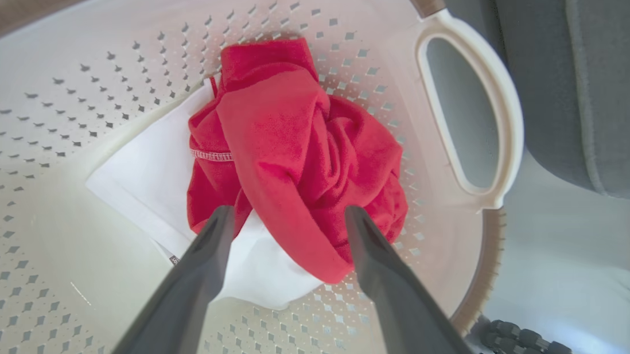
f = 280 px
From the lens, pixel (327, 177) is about 0.14 m away.
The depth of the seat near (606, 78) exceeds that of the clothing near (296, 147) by 0.12 m.
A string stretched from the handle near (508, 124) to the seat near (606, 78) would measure 0.24 m.
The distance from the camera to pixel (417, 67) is 0.14 m.
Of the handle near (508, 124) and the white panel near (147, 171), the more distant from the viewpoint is the white panel.
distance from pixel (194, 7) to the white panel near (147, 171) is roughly 0.15 m
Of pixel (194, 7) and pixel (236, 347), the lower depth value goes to pixel (194, 7).
